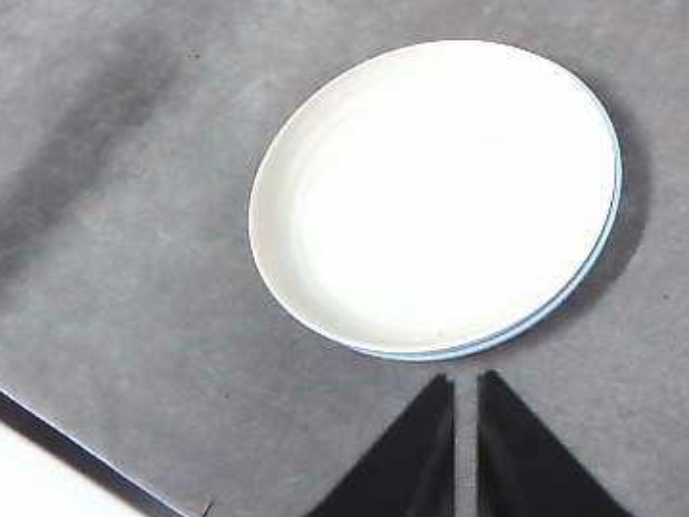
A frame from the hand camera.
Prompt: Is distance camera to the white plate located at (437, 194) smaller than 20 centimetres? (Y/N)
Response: N

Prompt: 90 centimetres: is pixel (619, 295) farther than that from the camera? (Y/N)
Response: N

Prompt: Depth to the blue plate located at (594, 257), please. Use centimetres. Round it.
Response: 42 centimetres

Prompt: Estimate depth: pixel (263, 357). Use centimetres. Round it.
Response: 49 centimetres

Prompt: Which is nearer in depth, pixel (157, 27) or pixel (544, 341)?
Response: Pixel (544, 341)

